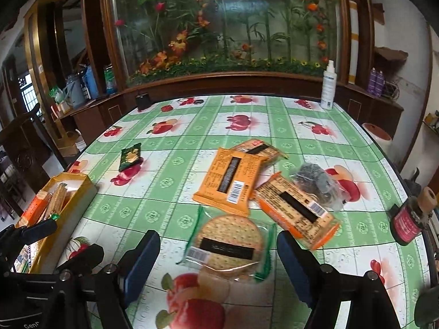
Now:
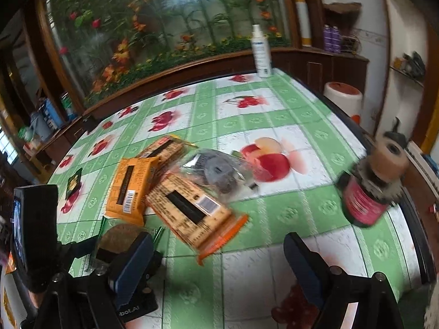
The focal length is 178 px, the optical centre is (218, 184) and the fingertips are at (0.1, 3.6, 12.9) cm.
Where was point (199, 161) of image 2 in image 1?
[312, 173]
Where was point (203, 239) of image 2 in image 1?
[317, 235]
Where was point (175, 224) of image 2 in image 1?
[293, 221]
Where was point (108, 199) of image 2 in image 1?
[201, 183]
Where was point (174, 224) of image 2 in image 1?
[293, 221]
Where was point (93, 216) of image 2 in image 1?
[170, 198]
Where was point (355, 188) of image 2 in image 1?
[404, 215]
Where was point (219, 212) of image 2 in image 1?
[326, 217]
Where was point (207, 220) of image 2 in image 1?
[319, 221]
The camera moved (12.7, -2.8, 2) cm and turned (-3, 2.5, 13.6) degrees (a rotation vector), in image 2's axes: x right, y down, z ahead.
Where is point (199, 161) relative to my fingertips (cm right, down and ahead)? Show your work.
In image 1: (312, 173)
Lens distortion: too large to triangulate
Estimated depth ≈ 19.0 cm
Right of the camera = (x - centre x) · depth / focal length = (199 - 218) · 19.0 / 178 = -2.0 cm
Down from the camera = (y - centre y) · depth / focal length = (161 - 184) · 19.0 / 178 = -2.5 cm
Offset = (right, down, depth) - fingertips = (-2.0, -2.5, 19.0) - (0.1, 3.6, 12.9) = (-2.1, -6.1, 6.1) cm
Between the fingers? no
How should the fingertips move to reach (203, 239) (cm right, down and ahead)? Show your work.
In image 1: (317, 235)
Lens distortion: too large to triangulate
Estimated depth ≈ 15.5 cm
Right of the camera = (x - centre x) · depth / focal length = (203 - 218) · 15.5 / 178 = -1.3 cm
Down from the camera = (y - centre y) · depth / focal length = (239 - 184) · 15.5 / 178 = 4.8 cm
Offset = (right, down, depth) - fingertips = (-1.3, 4.8, 15.5) - (0.1, 3.6, 12.9) = (-1.4, 1.2, 2.6) cm
Between the fingers? no
